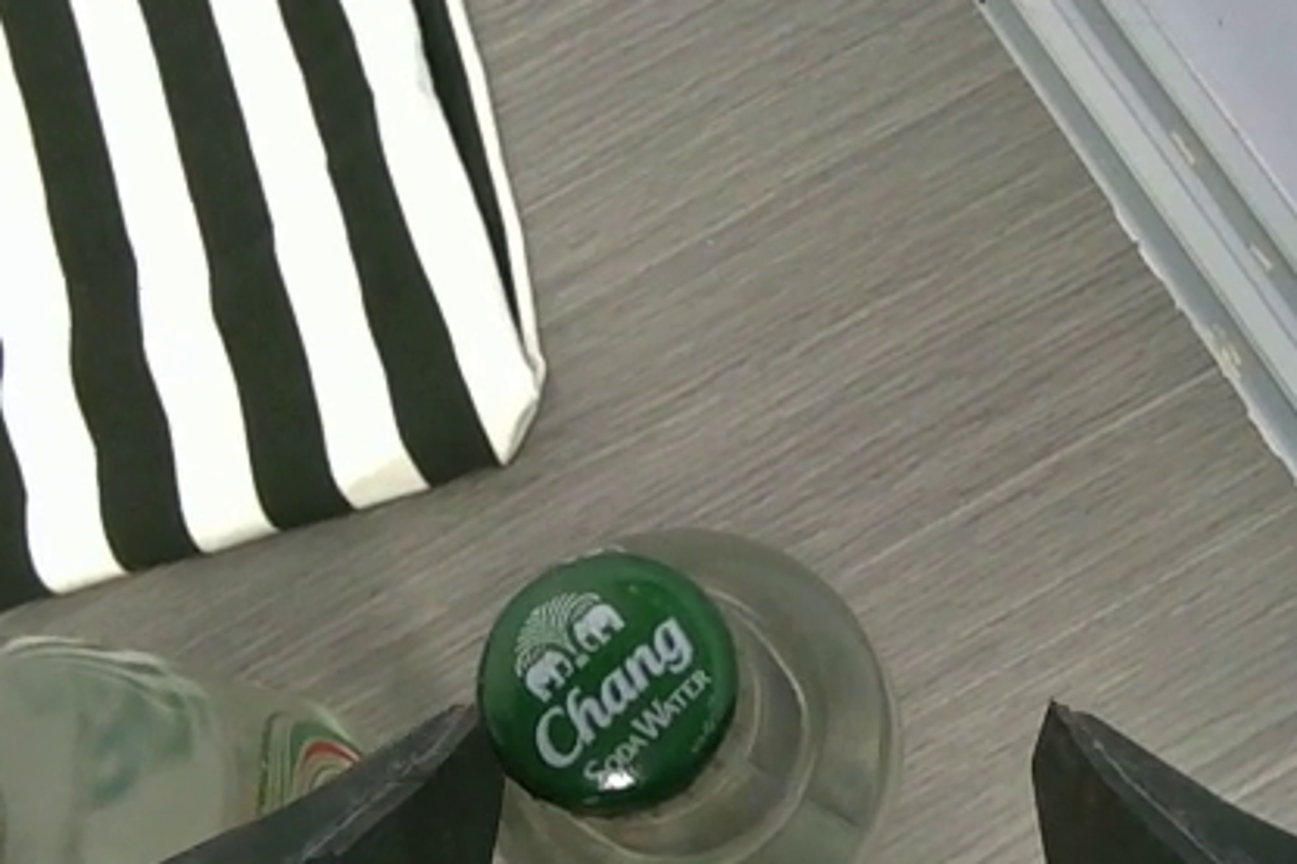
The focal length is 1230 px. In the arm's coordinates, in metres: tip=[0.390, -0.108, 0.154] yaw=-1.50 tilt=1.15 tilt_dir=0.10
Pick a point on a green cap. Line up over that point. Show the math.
Green cap: pixel (606, 662)
Where the gripper would land: (763, 738)
Offset right in the picture ≈ -0.013 m
Offset up in the picture ≈ 0.003 m
Picture right, in the arm's axes = (cos(yaw), sin(yaw)) = (cos(-1.50), sin(-1.50)) = (0.071, -0.997)
Picture up, in the arm's axes = (-sin(yaw), cos(yaw)) = (0.997, 0.071)
Move = offset right × picture right + offset up × picture up = -0.013 × (0.071, -0.997) + 0.003 × (0.997, 0.071) = (0.002, 0.013) m
Target = tip + move = (0.390, -0.108) + (0.002, 0.013) = (0.392, -0.095) m
Distance to move = √(0.002² + 0.013²) = 0.013 m
Lined up to begin with (within 0.02 m)? 0.013 < 0.02, so yes
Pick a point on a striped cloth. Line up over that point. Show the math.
Striped cloth: pixel (163, 279)
Where the gripper would land: (763, 738)
Offset right in the picture ≈ -0.163 m
Offset up in the picture ≈ 0.136 m
Picture right, in the arm's axes = (cos(yaw), sin(yaw)) = (cos(-1.50), sin(-1.50)) = (0.071, -0.997)
Picture up, in the arm's axes = (-sin(yaw), cos(yaw)) = (0.997, 0.071)
Move = offset right × picture right + offset up × picture up = -0.163 × (0.071, -0.997) + 0.136 × (0.997, 0.071) = (0.124, 0.172) m
Target = tip + move = (0.390, -0.108) + (0.124, 0.172) = (0.514, 0.064) m
Distance to move = √(0.124² + 0.172²) = 0.212 m
Lined up to begin with (within 0.02 m)? 0.212 ≥ 0.02, so no
